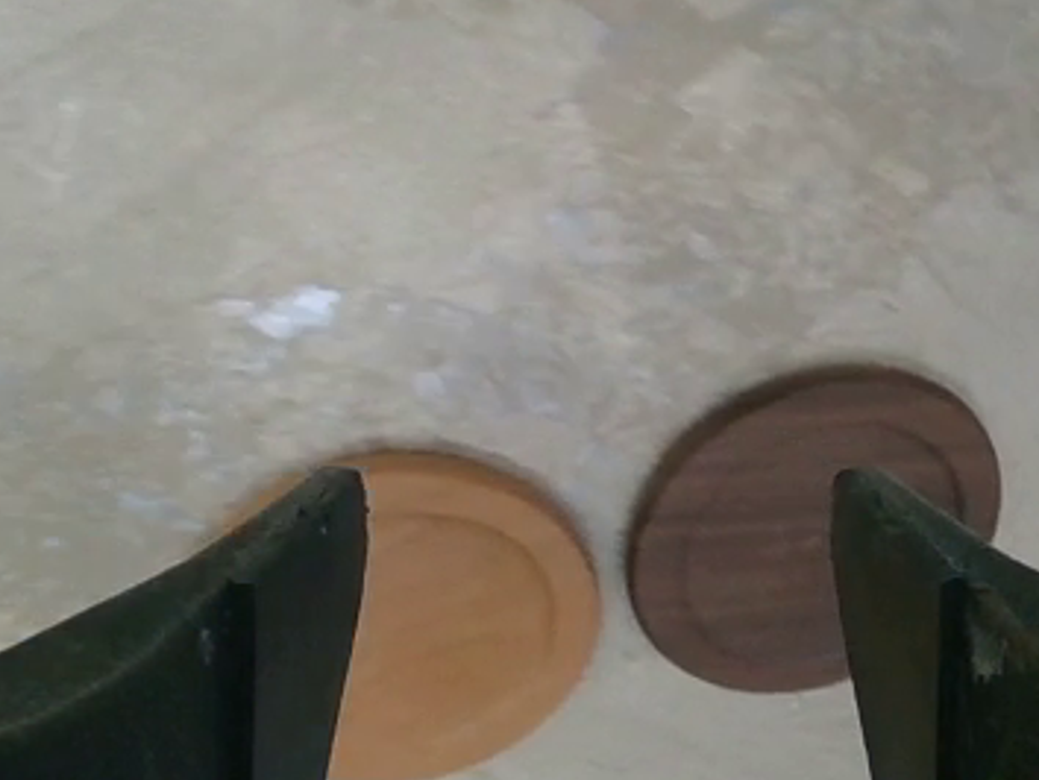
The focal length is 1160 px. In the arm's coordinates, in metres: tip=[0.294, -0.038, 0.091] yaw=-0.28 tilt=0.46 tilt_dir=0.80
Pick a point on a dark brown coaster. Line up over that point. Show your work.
Dark brown coaster: at (726, 546)
Going straight down, the gripper lands at: (502, 253)
Error right in the image: about 0.047 m
Error up in the image: about -0.073 m
Image right, in the arm's axes = (cos(yaw), sin(yaw)) = (cos(-0.28), sin(-0.28)) = (0.961, -0.276)
Image up, in the arm's axes = (-sin(yaw), cos(yaw)) = (0.276, 0.961)
Move = error right * image right + error up * image up = 0.047 * (0.961, -0.276) + (-0.073) * (0.276, 0.961) = (0.025, -0.083) m
Goal = tip + move = (0.294, -0.038) + (0.025, -0.083) = (0.319, -0.121) m
Distance to move = sqrt(0.025^2 + (-0.083)^2) = 0.087 m
Lined up already (within 0.02 m)? 0.087 >= 0.02, so no
